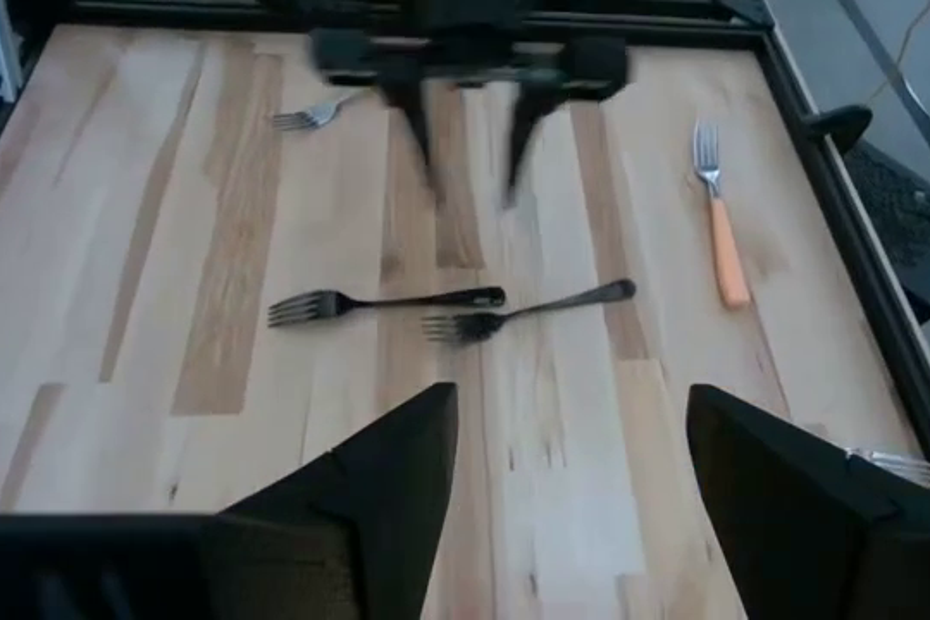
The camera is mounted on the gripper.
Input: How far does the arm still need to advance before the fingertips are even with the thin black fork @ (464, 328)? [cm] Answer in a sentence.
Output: The approach depth from the fingertips to the thin black fork @ (464, 328) is about 29.5 cm.
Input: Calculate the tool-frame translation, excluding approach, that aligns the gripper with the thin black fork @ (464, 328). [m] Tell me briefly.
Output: Shift 0.055 m left and 0.104 m down.
